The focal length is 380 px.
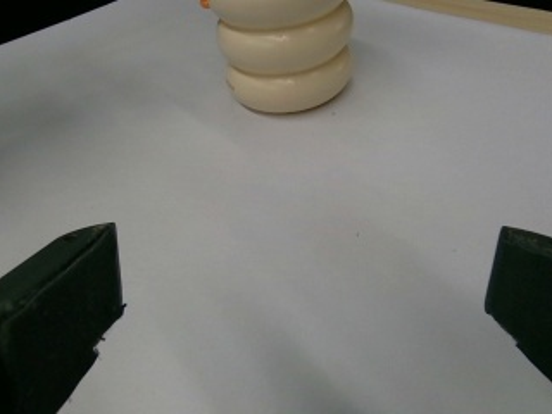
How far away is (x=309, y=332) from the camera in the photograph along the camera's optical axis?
0.175 m

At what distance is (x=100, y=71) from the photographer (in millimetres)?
395

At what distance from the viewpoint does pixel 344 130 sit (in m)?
0.271

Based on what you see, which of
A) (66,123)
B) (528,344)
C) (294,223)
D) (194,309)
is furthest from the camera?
(66,123)

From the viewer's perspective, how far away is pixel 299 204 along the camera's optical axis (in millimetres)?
229

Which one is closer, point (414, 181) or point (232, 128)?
point (414, 181)

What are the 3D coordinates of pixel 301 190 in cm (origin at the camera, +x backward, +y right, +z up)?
(-23.7, 1.6, 1.0)

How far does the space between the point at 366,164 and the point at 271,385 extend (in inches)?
5.77

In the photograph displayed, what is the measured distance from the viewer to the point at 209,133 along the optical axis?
0.955 ft

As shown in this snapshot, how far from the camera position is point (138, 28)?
461 millimetres

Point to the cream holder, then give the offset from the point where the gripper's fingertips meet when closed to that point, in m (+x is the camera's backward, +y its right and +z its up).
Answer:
[288,47], offset (-0.136, 0.003, 0.113)

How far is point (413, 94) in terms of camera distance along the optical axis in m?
0.289

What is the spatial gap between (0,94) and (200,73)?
227 mm

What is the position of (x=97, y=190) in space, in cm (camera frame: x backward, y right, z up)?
(-26.5, -12.8, 1.2)

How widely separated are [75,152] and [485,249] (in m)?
0.298

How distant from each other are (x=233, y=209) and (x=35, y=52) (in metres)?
0.406

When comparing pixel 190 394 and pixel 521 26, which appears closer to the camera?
pixel 190 394

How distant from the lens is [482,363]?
0.513ft
